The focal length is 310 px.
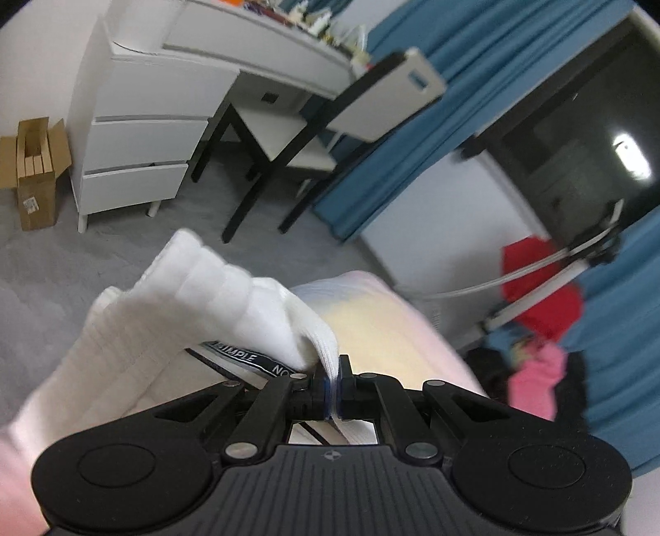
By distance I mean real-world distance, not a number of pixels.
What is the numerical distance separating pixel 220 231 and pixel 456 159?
1144 millimetres

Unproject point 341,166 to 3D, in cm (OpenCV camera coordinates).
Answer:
(3.8, -48.5, 117.6)

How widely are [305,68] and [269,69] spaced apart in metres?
0.130

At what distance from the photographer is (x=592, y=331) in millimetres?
1108

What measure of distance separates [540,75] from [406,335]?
1.407 m

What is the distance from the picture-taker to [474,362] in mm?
1160

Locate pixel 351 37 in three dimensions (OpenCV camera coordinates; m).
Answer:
(0.088, -1.104, 1.033)

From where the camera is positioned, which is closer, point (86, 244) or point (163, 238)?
point (86, 244)

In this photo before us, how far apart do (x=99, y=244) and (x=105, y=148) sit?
0.381 m

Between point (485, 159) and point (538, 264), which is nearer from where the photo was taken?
point (538, 264)

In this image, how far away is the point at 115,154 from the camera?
61.7cm

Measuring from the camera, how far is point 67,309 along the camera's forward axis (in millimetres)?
654

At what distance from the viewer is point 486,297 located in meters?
1.346

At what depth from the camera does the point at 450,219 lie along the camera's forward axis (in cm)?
144.3

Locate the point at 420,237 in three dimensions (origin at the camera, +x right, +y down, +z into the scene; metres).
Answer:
(0.461, -0.259, 1.559)

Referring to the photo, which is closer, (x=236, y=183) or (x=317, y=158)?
(x=317, y=158)

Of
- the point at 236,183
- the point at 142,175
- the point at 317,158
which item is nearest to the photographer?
the point at 142,175

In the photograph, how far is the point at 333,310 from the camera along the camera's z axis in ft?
1.193

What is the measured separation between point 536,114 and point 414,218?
0.891m

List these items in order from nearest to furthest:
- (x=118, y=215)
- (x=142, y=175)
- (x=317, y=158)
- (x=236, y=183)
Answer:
(x=142, y=175) → (x=118, y=215) → (x=317, y=158) → (x=236, y=183)

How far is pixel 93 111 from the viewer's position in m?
0.458

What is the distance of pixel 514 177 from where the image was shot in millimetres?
1278

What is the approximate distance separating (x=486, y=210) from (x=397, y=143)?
0.542m
